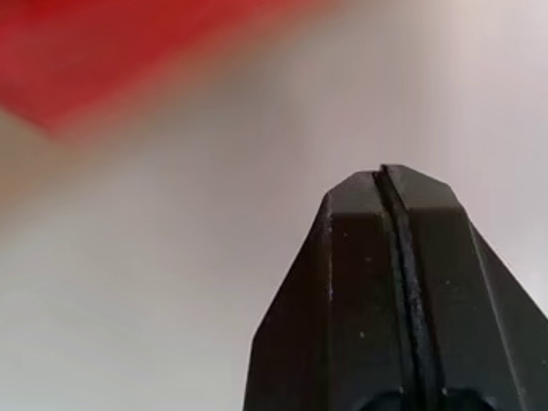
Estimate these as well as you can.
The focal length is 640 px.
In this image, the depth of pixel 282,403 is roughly 2.4 in.
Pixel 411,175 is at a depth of 3.4 in.
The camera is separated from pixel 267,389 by 2.5 in.
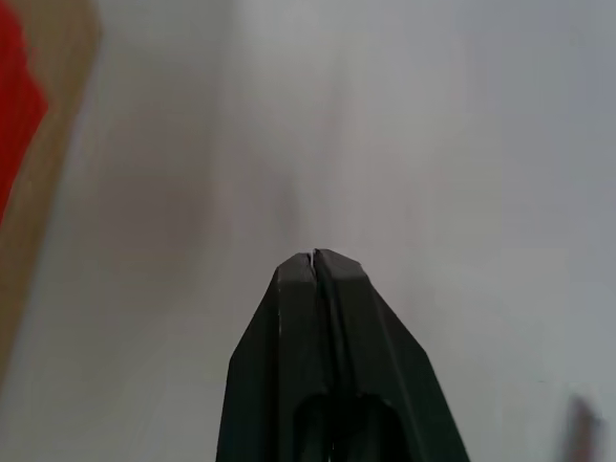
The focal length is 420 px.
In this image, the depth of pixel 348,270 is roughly 3.0 in.
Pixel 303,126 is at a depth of 5.3 in.
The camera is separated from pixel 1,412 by 3.8 in.
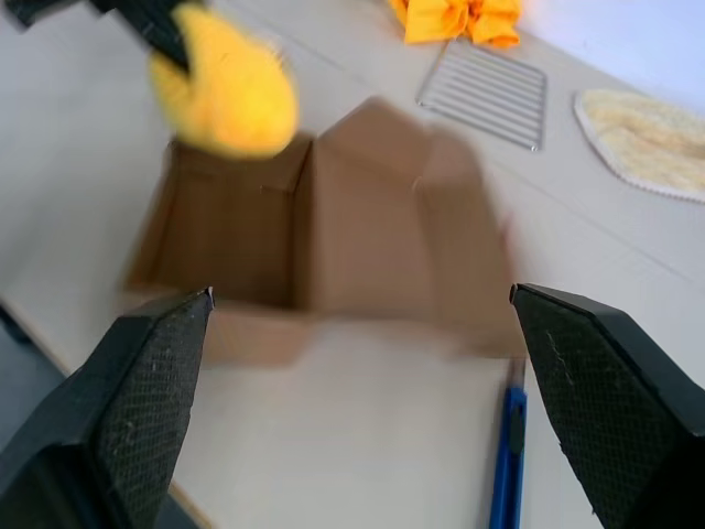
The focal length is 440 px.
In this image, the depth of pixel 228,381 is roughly 9.1 in.
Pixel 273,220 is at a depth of 12.0 in.
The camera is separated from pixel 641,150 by 19.2 in.
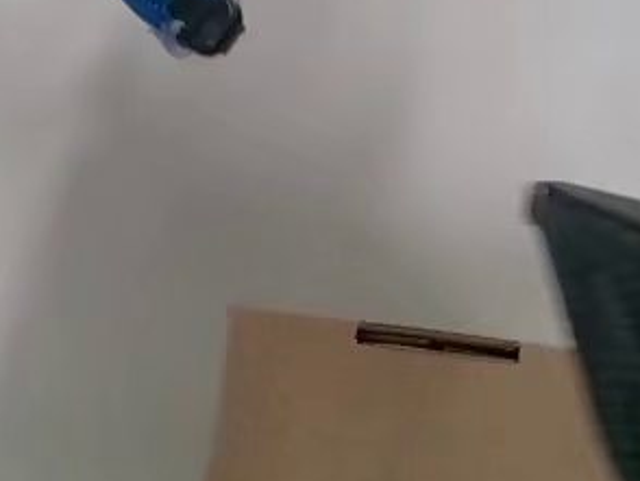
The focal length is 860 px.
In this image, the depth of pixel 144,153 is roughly 10.5 in.
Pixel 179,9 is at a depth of 7.2 in.
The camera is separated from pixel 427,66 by 11.1 in.
